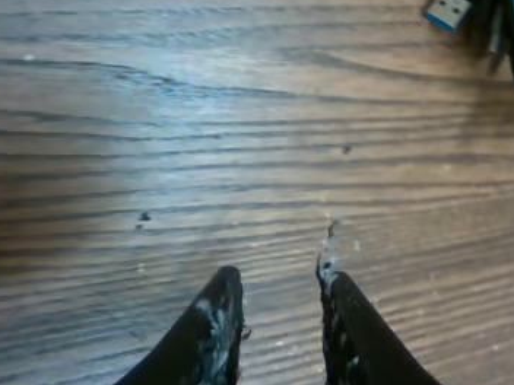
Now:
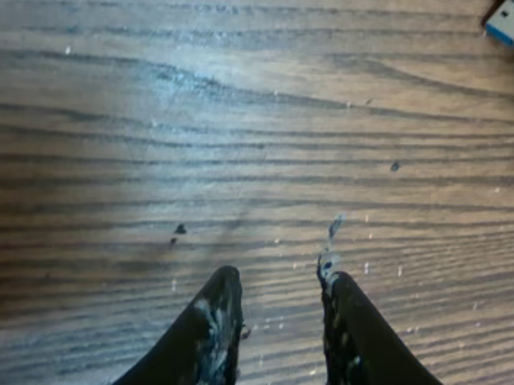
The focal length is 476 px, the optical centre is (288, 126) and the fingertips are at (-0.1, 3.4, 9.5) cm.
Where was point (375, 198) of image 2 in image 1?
[330, 180]
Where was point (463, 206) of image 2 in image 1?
[415, 183]
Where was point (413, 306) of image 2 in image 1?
[373, 279]
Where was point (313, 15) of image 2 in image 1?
[260, 13]
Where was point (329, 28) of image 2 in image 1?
[276, 24]
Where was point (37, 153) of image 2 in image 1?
[5, 153]
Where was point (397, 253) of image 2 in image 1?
[354, 229]
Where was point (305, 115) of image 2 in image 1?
[258, 106]
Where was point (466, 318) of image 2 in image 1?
[424, 287]
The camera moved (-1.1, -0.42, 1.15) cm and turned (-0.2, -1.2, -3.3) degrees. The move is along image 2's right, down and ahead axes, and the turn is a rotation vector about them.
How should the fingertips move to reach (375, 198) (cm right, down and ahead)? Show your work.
Same point in image 1: (330, 180)
Lens distortion: small
Without the rotation = (330, 180) rotated by (0.2, 1.2, 3.3) degrees = (337, 181)
Parallax in x = 337 - 375 = -38 px
Pixels from centre = 337 - 288 = 49 px
Depth = (focal length · move right - pixels from centre · move ahead) / parallax = (476 · (-1.1) - 49 · 1.15) / (-38) = (-523.6 - 56.35) / (-38) = -579.95 / (-38) = 15.3 cm
Right of the camera = (x - centre x) · depth / focal length = (375 - 288) · 15.3 / 476 = 2.8 cm
Down from the camera = (y - centre y) · depth / focal length = (198 - 126) · 15.3 / 476 = 2.3 cm
From the fingertips = (right, down, depth) - fingertips = (2.8, 2.3, 15.3) - (-0.1, 3.4, 9.5) = (2.9, -1.1, 5.8) cm
Between the fingers? no
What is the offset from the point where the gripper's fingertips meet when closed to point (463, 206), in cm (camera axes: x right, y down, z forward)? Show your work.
Same point in image 1: (415, 183)
Lens distortion: small
Without the rotation = (415, 183) rotated by (0.2, 1.2, 3.3) degrees = (422, 189)
Parallax in x = 422 - 463 = -41 px
Pixels from centre = 422 - 288 = 134 px
Depth = (focal length · move right - pixels from centre · move ahead) / parallax = (476 · (-1.1) - 134 · 1.15) / (-41) = (-523.6 - 154.1) / (-41) = -677.7 / (-41) = 16.5 cm
Right of the camera = (x - centre x) · depth / focal length = (463 - 288) · 16.5 / 476 = 6.1 cm
Down from the camera = (y - centre y) · depth / focal length = (206 - 126) · 16.5 / 476 = 2.8 cm
From the fingertips = (right, down, depth) - fingertips = (6.1, 2.8, 16.5) - (-0.1, 3.4, 9.5) = (6.2, -0.6, 7.0) cm
Between the fingers? no
